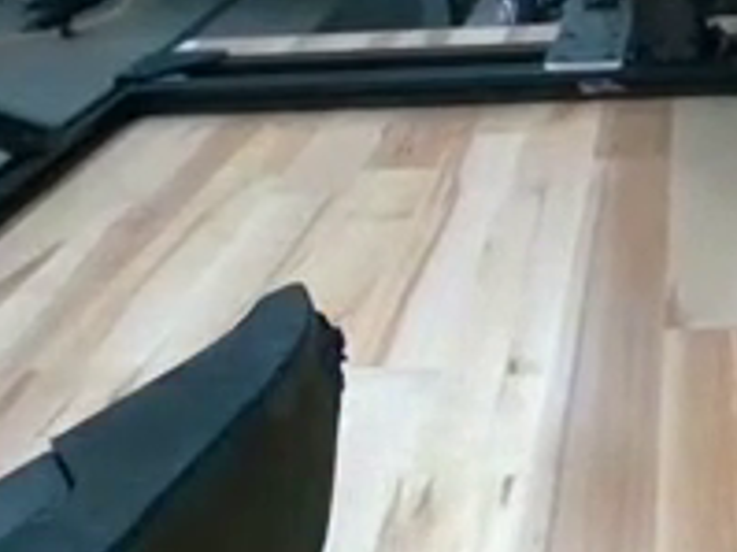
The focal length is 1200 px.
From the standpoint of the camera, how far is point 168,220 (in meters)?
0.664

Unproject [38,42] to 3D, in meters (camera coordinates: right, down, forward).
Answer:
(-1.227, -0.892, 4.676)

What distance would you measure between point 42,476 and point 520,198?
0.560 m

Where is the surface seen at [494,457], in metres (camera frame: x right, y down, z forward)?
(0.045, 0.062, 0.424)

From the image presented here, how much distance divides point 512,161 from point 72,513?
0.618m

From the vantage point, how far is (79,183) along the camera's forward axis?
2.399 feet

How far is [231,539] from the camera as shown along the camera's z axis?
8.4 centimetres

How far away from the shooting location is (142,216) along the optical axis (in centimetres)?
67.5

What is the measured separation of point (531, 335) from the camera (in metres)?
0.495

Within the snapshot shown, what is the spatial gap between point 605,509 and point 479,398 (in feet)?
0.276

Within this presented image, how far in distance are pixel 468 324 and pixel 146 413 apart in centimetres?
43.1

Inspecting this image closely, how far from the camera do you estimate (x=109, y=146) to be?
2.591ft

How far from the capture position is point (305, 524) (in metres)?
0.098

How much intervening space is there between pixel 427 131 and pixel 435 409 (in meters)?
0.318

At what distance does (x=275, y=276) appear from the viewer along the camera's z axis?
1.909 feet

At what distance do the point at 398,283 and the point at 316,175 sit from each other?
156 millimetres

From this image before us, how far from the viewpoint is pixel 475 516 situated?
15.60 inches

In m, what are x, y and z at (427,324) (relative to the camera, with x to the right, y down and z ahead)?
(0.027, 0.020, 0.518)
